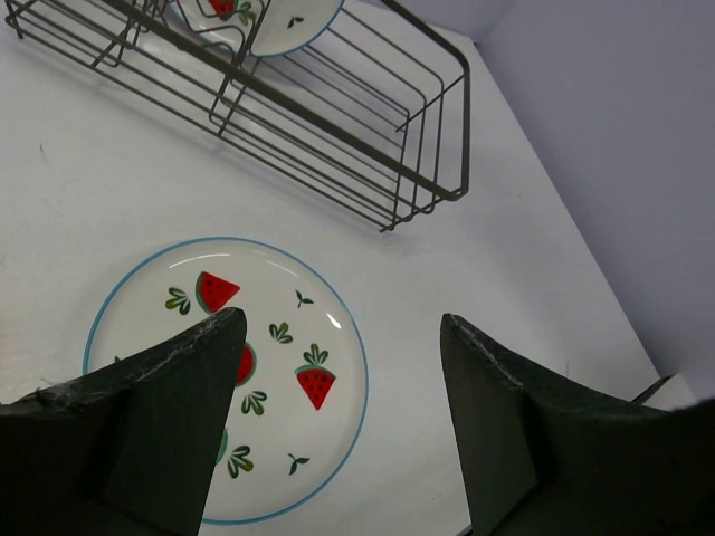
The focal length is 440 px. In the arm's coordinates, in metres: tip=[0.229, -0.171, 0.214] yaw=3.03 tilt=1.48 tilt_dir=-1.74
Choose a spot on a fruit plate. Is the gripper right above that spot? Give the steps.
Fruit plate: at (296, 413)
Spot straight below the gripper: (189, 433)
Error right in the image ~ 0.074 m
Error up in the image ~ 0.023 m
Image right, in the arm's axes = (cos(yaw), sin(yaw)) = (cos(3.03), sin(3.03)) = (-0.994, 0.111)
Image up, in the arm's axes = (-sin(yaw), cos(yaw)) = (-0.111, -0.994)
Move = error right * image right + error up * image up = 0.074 * (-0.994, 0.111) + 0.023 * (-0.111, -0.994) = (-0.076, -0.015) m
Goal = tip + move = (0.229, -0.171) + (-0.076, -0.015) = (0.153, -0.186) m
Length of the move = sqrt((-0.076)**2 + (-0.015)**2) = 0.077 m
Lined up (within 0.02 m)? 0.077 >= 0.02, so no
